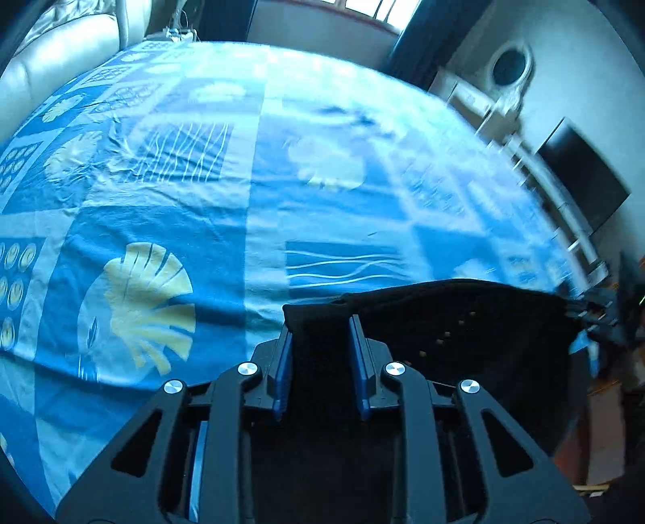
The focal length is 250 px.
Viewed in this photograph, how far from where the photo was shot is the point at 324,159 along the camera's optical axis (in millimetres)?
357

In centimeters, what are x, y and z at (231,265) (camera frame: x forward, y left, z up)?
(21.7, 8.3, -0.3)

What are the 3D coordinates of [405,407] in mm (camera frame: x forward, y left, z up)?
(61, -24, -42)

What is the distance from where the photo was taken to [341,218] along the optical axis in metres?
0.295

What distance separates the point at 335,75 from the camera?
2.355 feet

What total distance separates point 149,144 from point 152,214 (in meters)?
0.153

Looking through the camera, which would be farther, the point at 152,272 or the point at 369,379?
the point at 152,272

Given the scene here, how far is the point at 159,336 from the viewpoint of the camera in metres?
0.161

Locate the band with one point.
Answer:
(443, 334)

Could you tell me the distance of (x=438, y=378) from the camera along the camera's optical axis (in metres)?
0.190

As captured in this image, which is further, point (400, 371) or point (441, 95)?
point (441, 95)

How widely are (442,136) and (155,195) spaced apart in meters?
0.812

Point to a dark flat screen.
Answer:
(581, 173)

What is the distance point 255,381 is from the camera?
0.074 metres

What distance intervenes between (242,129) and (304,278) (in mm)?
276

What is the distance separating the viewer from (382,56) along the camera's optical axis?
1.996 meters

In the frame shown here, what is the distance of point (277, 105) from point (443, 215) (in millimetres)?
386

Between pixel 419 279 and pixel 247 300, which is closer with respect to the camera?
pixel 247 300

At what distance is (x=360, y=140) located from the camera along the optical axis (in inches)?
17.17
